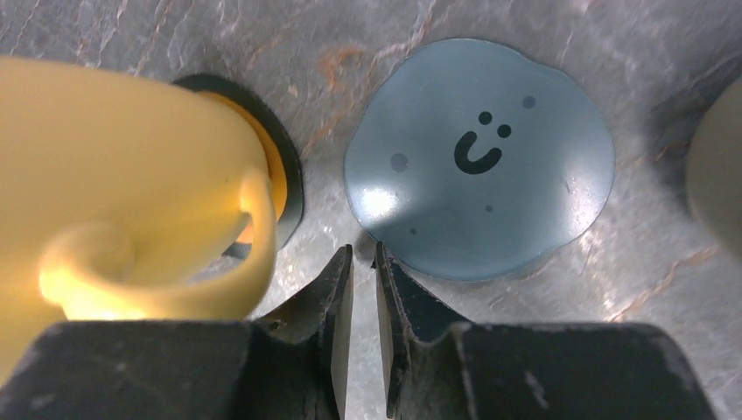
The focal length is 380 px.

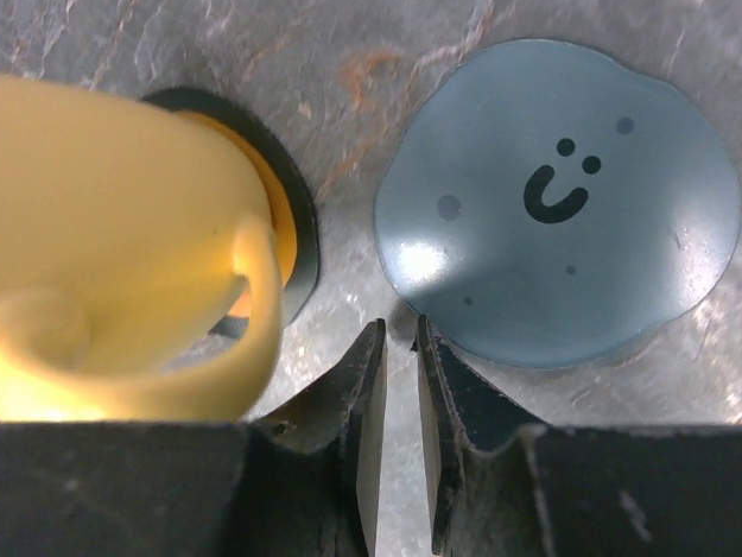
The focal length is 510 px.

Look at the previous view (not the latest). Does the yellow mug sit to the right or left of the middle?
Left
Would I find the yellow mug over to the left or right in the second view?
Left
